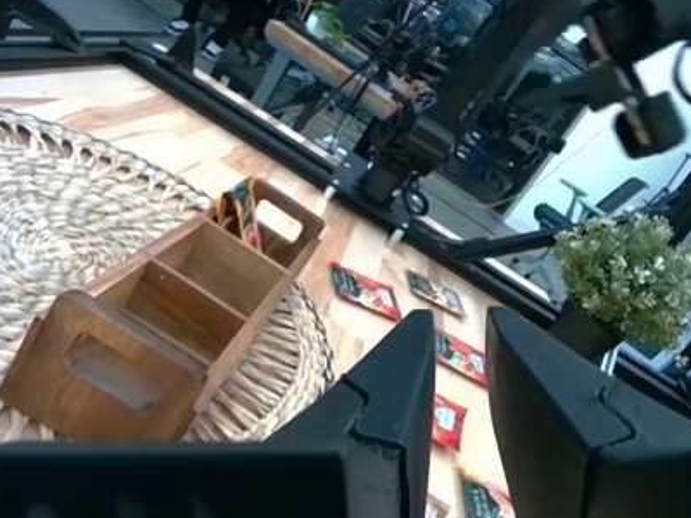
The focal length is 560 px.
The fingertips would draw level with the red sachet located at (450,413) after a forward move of 289 millimeters.
